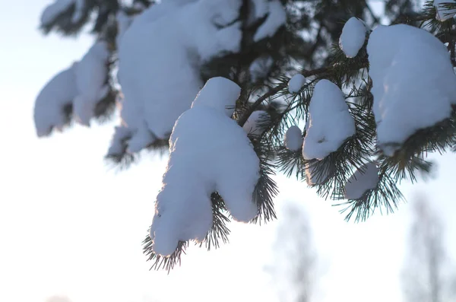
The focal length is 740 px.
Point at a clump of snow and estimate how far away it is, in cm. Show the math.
Location: (209, 167)
Opposite edges: (169, 254), (232, 82)
Size in pixels = √((232 − 169)² + (254 − 82)²) = 183 px
True size ≈ 27.7 cm
Depth = focal length × true size ÷ size in pixels = 740 × 27.7 ÷ 183 = 112.0 cm
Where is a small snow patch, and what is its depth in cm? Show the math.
Location: (353, 36)
Opposite edges: (348, 57), (356, 17)
Size in pixels = √((356 − 348)² + (57 − 17)²) = 41 px
True size ≈ 6.4 cm
Depth = focal length × true size ÷ size in pixels = 740 × 6.4 ÷ 41 = 115.5 cm
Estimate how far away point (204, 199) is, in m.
1.104
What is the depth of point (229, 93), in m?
1.265
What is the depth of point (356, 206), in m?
1.266
